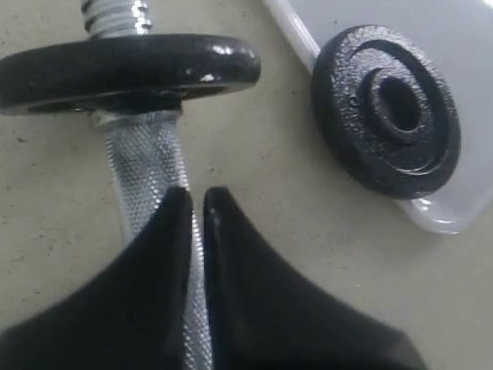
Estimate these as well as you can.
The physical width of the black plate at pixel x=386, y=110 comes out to 3.6 in.
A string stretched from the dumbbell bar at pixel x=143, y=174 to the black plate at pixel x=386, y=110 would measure 5.7 in.
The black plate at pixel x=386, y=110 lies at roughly 9.5 in from the camera.
